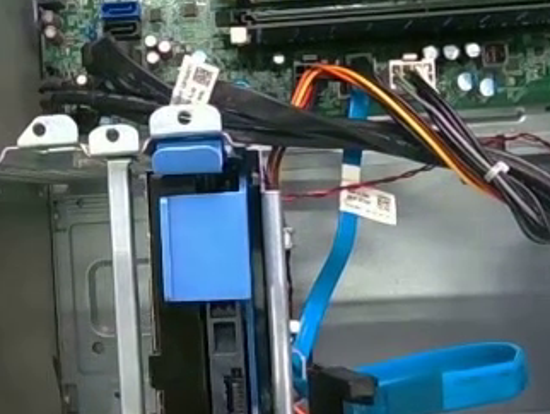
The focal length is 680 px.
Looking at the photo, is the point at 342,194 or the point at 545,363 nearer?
the point at 342,194

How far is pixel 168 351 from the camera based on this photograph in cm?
16.9

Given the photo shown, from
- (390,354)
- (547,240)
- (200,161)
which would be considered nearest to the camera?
(200,161)

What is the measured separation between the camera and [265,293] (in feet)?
0.582

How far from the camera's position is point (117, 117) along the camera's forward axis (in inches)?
11.11

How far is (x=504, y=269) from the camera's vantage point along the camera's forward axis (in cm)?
32.8

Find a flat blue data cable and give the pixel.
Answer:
(432, 384)

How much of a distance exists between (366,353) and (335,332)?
0.017m

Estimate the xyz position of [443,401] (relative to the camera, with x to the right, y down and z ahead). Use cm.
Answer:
(4.5, 5.3, 18.9)

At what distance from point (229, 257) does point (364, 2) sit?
0.577ft

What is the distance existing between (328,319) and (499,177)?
0.373 ft

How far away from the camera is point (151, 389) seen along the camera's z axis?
0.170 meters

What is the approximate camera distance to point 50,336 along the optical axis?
297 mm

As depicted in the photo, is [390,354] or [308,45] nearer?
[308,45]

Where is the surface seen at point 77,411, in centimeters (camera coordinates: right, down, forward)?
(-9.4, 9.7, 31.3)

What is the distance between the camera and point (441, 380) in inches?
7.53

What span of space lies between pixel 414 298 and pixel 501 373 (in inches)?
5.73

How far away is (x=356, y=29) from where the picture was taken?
0.294 meters
